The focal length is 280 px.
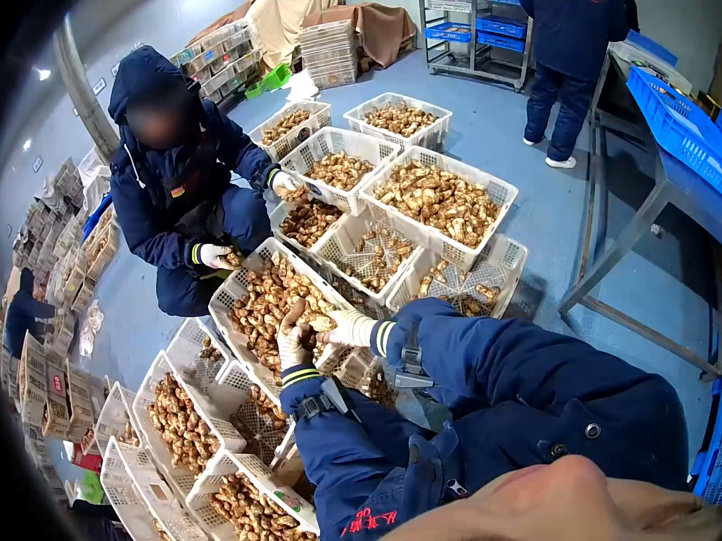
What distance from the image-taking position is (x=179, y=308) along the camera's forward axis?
0.789 meters

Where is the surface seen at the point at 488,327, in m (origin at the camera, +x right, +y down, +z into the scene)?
(0.187, 0.086, 0.372)

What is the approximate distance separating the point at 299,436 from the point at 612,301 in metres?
1.265

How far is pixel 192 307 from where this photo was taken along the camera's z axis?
82.8 cm

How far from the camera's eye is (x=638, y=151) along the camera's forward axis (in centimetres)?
117.0

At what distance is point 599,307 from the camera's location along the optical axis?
0.760 m

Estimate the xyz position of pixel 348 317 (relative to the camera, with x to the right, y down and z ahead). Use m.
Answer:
(-0.025, 0.093, 0.542)

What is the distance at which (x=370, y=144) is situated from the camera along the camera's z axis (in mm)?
1198

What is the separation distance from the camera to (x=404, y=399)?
0.908m

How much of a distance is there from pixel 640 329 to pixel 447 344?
3.827ft

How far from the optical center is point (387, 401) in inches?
35.78

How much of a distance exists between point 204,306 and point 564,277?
1.444 meters

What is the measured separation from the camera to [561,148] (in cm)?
116.2

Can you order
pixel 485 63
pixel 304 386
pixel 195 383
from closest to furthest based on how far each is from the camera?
pixel 304 386 < pixel 195 383 < pixel 485 63

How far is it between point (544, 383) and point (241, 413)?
1.161 metres

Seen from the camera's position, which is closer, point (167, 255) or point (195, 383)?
point (167, 255)

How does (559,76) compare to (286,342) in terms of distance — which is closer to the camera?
(286,342)

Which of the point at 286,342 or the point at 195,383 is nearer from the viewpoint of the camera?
the point at 286,342

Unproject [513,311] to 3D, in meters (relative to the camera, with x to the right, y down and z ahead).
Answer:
(0.607, 0.169, 0.977)

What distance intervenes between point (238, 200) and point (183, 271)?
0.308 metres

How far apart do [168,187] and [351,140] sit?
901 mm

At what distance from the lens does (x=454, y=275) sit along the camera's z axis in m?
1.089

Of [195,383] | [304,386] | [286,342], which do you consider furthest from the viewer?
[195,383]
